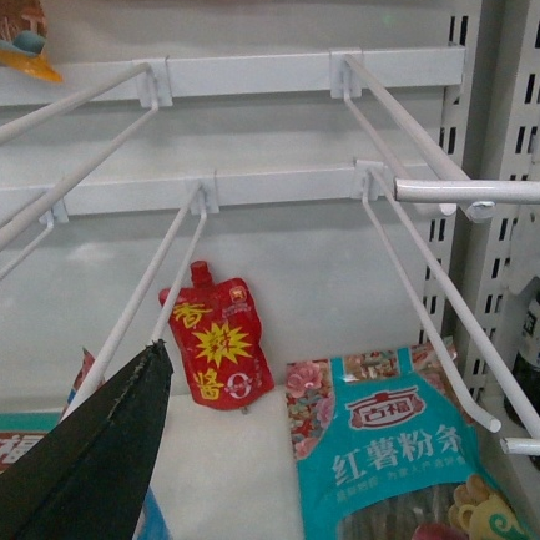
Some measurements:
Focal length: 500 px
How far away does the teal noodle packet at pixel (384, 447) sit from the point where this was shot?
That's 464 millimeters.

For a two-finger grasp, how wide is the red pouch at pixel (215, 324)?
About 89 millimeters.

Estimate the distance between the camera and the red pouch at pixel (215, 324).
Looks like 527 millimeters.

